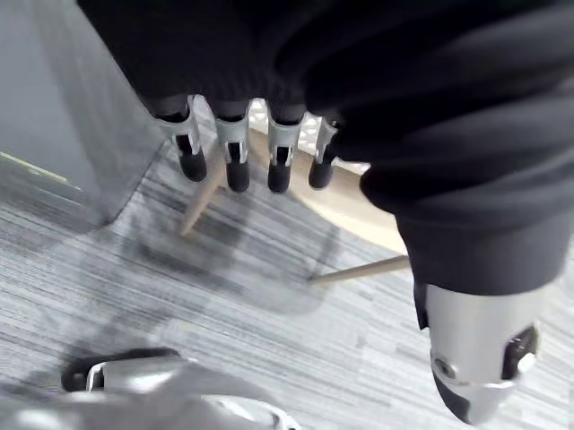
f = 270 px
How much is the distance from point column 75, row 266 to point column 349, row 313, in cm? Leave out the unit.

59.2

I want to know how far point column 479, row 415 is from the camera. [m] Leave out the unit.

0.133

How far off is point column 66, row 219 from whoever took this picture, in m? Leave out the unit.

0.511

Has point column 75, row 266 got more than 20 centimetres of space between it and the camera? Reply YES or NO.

YES

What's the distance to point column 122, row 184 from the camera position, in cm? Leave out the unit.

56.1

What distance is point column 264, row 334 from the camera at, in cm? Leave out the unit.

59.8

